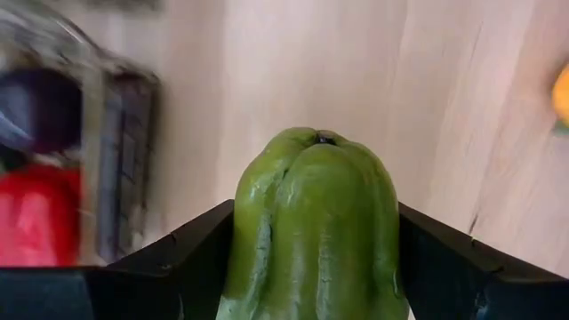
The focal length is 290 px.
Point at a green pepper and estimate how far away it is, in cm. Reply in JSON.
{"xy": [311, 231], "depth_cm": 7.4}
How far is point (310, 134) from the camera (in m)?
0.09
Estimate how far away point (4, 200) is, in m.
0.20
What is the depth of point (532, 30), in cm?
21.9
